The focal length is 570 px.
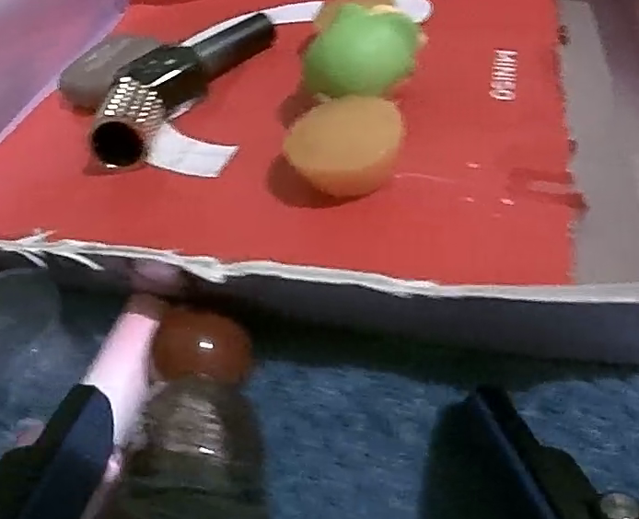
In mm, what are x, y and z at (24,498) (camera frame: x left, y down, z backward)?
(45, 37, -73)

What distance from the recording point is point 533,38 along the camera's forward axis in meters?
0.216

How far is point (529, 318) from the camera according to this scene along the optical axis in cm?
10.7

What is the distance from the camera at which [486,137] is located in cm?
18.2

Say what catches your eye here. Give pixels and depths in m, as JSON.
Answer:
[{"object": "tray", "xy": [467, 293], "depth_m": 0.102}, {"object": "glitter bottle", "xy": [202, 458], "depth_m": 0.105}]

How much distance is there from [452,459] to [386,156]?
0.288 ft

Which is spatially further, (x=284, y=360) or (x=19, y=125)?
(x=19, y=125)

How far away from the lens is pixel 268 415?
134mm

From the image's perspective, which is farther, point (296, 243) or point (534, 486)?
point (296, 243)

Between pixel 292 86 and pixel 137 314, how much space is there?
5.06 inches

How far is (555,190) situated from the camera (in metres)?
0.158

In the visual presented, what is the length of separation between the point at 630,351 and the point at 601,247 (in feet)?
0.138

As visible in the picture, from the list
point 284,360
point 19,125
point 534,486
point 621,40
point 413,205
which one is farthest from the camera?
point 19,125

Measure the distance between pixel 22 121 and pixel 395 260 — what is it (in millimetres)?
217

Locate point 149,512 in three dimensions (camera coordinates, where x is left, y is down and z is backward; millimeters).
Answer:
(35, 53, -105)

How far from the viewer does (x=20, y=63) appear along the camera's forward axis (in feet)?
0.881

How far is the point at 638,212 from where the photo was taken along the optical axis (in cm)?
15.2

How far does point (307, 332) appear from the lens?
0.484ft
